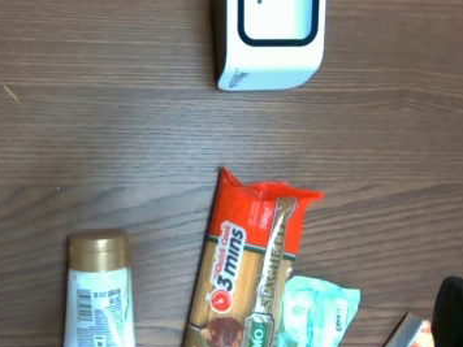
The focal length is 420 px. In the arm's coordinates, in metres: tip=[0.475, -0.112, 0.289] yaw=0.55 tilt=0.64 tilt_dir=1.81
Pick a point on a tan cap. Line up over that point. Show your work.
Tan cap: at (99, 247)
Where the gripper would land: (129, 236)
Gap right in the image ≈ -0.025 m
Gap up in the image ≈ -0.007 m
Image right, in the arm's axes = (cos(yaw), sin(yaw)) = (cos(0.55), sin(0.55)) = (0.853, 0.523)
Image up, in the arm's axes = (-sin(yaw), cos(yaw)) = (-0.523, 0.853)
Move = gap right × image right + gap up × image up = -0.025 × (0.853, 0.523) + (-0.007) × (-0.523, 0.853) = (-0.018, -0.019) m
Goal = tip + move = (0.475, -0.112) + (-0.018, -0.019) = (0.457, -0.131) m
Length of the move = √((-0.018)² + (-0.019)²) = 0.026 m
Lined up to begin with (within 0.02 m)? 0.026 ≥ 0.02, so no
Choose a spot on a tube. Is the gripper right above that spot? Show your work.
Tube: at (99, 339)
Where the gripper would land: (129, 236)
Gap right in the image ≈ -0.023 m
Gap up in the image ≈ -0.079 m
Image right, in the arm's axes = (cos(yaw), sin(yaw)) = (cos(0.55), sin(0.55)) = (0.853, 0.523)
Image up, in the arm's axes = (-sin(yaw), cos(yaw)) = (-0.523, 0.853)
Move = gap right × image right + gap up × image up = -0.023 × (0.853, 0.523) + (-0.079) × (-0.523, 0.853) = (0.022, -0.079) m
Goal = tip + move = (0.475, -0.112) + (0.022, -0.079) = (0.497, -0.191) m
Length of the move = √(0.022² + (-0.079)²) = 0.082 m
Lined up (within 0.02 m)? 0.082 ≥ 0.02, so no
